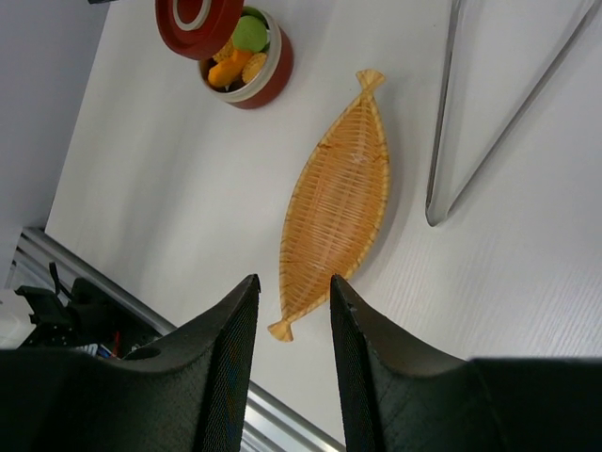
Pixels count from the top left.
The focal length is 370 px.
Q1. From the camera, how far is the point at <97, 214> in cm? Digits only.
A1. 61.9

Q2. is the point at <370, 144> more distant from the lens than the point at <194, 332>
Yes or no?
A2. yes

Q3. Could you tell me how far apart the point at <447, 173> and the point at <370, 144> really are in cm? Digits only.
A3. 8.4

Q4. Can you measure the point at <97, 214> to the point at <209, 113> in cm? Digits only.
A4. 27.5

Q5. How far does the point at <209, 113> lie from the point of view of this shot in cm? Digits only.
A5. 51.8

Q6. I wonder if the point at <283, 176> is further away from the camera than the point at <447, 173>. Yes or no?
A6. yes

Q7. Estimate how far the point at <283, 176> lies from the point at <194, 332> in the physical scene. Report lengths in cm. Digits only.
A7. 38.2

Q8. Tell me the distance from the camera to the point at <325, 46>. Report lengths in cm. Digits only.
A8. 44.1

